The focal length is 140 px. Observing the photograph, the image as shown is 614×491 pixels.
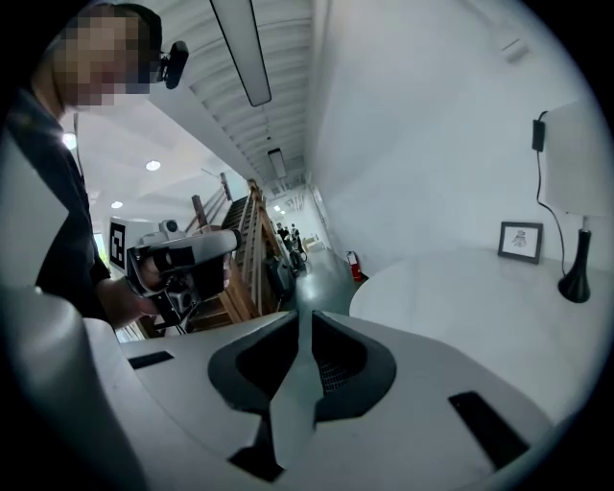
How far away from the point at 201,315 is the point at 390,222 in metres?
2.408

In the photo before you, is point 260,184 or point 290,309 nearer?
point 290,309

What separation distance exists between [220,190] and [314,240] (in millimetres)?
3726

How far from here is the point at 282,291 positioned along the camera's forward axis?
2.239 m

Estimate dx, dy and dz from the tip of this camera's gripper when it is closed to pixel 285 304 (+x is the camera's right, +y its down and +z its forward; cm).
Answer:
(-30.9, 98.1, 205.8)

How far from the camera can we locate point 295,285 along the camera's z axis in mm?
2830

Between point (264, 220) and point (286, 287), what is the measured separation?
4.740 feet

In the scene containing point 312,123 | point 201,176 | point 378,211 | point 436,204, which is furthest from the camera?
point 201,176

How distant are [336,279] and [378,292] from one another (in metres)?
2.063

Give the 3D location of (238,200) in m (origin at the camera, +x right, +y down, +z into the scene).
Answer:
(-2.330, -1.352, 4.673)

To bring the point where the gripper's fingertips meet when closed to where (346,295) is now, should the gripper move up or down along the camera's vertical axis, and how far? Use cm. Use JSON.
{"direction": "down", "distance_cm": 69.6}

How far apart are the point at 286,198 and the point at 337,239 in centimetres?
277.5

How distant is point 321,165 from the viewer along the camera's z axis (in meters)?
2.097

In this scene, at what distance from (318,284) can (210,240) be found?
98.72 inches

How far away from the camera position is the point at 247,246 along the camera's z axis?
1.565m

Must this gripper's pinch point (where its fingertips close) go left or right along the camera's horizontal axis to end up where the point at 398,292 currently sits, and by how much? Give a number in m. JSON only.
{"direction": "right", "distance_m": 0.297}

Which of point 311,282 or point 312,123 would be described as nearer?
point 312,123

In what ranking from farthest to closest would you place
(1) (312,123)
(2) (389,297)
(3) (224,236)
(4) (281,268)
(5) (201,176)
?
(5) (201,176)
(4) (281,268)
(1) (312,123)
(2) (389,297)
(3) (224,236)

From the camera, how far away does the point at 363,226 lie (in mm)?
1528

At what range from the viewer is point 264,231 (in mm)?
2937

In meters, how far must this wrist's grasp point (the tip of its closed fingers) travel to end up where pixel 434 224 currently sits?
0.830

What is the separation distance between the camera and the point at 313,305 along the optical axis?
1.882m

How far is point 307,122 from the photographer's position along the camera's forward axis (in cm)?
184.2

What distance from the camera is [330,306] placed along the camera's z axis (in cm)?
171.1

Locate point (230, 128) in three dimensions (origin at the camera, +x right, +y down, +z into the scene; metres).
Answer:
(-1.001, -1.490, 1.525)

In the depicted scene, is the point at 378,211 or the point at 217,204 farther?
the point at 217,204

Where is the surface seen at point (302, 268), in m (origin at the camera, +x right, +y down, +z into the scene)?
(-0.069, 0.785, 3.789)
